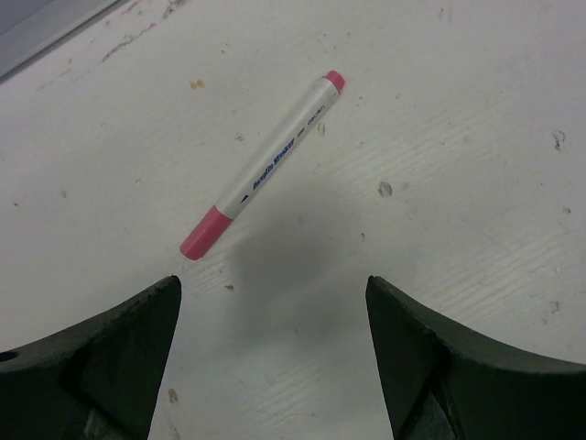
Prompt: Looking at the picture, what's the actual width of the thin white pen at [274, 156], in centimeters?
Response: roughly 1.4 centimeters

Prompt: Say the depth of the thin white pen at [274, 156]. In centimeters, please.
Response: Roughly 18.3 centimeters from the viewpoint.

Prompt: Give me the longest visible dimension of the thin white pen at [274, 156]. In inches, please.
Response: Roughly 4.8 inches.

